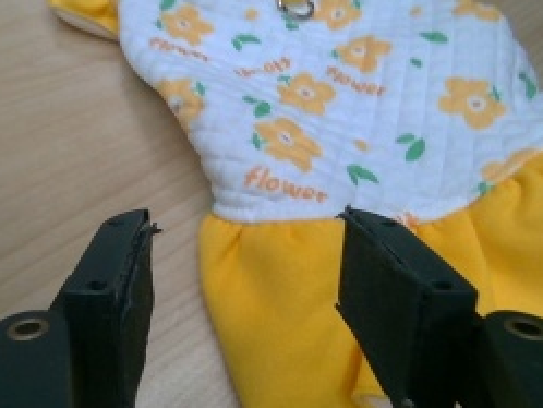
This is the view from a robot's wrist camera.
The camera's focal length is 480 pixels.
Does the camera see the spot at [437, 358] from a shorter distance than the spot at [184, 258]? Yes
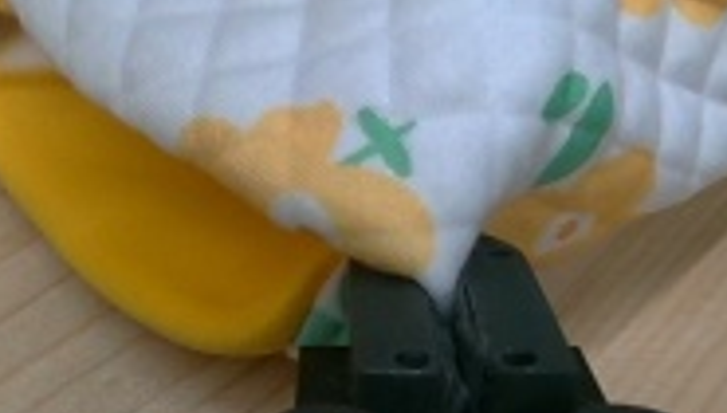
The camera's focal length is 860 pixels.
Does the camera see the spot at [25, 237] from a shorter distance than the spot at [328, 202]? No
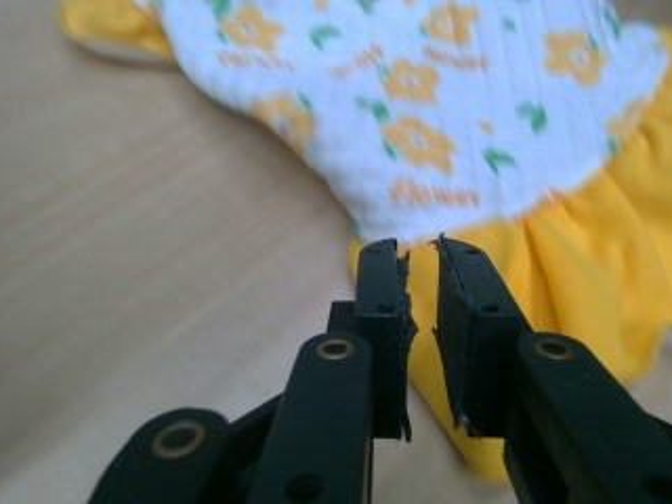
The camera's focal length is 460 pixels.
Does the camera see the spot at [343, 362] from a shorter distance than the spot at [257, 164]? Yes
